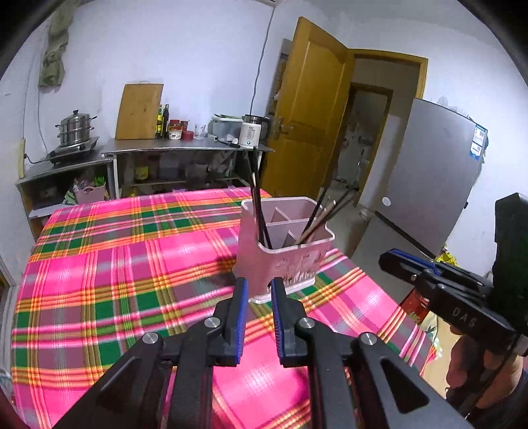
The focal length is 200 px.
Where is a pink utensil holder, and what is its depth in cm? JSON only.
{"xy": [284, 221], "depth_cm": 34.2}
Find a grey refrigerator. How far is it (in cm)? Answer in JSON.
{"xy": [424, 228], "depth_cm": 84.3}
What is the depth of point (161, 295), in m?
0.292
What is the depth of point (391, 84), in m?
1.924
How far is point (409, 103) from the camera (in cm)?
181.7
